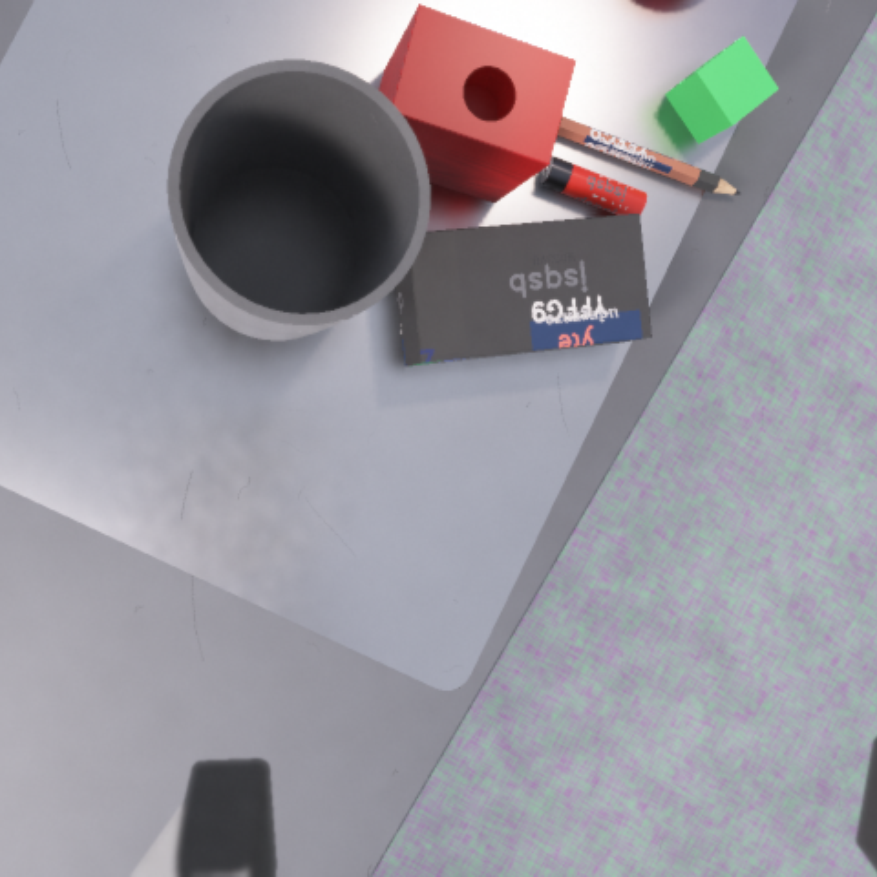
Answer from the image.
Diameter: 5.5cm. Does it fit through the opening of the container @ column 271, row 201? Yes.
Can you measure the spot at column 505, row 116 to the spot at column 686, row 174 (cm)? 12.1
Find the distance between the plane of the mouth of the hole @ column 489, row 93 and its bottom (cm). 2.3
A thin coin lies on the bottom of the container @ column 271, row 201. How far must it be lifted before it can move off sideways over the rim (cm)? 10.9
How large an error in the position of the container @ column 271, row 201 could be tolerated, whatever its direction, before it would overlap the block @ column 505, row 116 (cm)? 1.5
